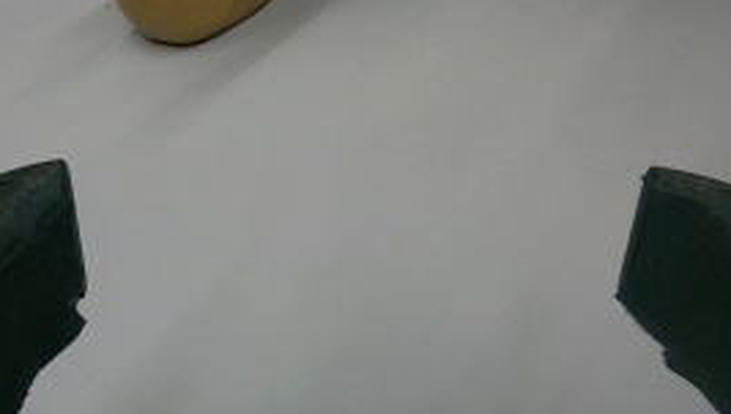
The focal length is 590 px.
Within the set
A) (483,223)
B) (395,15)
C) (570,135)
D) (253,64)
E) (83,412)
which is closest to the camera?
(83,412)

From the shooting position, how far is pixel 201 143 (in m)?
0.232

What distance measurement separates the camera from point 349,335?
0.539 feet

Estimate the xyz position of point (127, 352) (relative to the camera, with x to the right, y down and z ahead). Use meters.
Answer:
(-0.069, 0.042, 0.165)

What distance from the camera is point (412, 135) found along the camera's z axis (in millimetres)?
225

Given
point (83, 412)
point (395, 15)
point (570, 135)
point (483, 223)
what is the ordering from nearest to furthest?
point (83, 412), point (483, 223), point (570, 135), point (395, 15)

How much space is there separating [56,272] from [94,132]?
0.182 m

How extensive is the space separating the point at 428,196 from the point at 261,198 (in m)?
0.058

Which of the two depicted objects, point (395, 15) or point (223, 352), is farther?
point (395, 15)

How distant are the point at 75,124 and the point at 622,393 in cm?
22.9

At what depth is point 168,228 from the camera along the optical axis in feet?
0.655

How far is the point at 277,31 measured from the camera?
0.291 meters

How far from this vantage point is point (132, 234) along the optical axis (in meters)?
0.199

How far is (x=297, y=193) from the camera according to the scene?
20.8cm

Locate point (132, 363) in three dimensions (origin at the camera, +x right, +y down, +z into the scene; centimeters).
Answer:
(-6.6, 4.4, 16.2)

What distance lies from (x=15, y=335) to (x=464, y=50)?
0.227m

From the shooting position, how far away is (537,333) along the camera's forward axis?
0.161 metres

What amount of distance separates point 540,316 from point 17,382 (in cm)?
13.0

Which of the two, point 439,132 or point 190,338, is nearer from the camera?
point 190,338

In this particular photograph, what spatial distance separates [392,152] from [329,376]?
0.304 ft

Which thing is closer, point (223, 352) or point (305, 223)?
point (223, 352)

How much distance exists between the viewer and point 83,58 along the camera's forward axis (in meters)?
0.292

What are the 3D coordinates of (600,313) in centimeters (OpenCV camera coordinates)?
(6.2, 2.9, 16.4)
